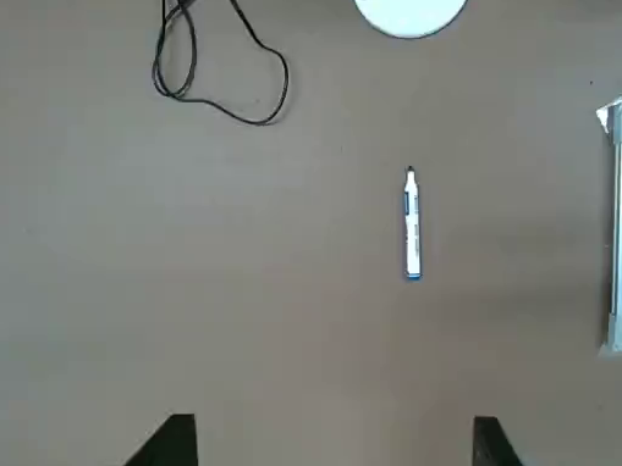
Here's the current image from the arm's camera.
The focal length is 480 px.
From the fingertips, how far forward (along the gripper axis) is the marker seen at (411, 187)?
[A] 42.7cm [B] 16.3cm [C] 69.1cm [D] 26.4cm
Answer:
A
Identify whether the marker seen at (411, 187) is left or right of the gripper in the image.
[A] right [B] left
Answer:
A
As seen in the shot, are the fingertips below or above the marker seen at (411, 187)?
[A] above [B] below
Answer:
B
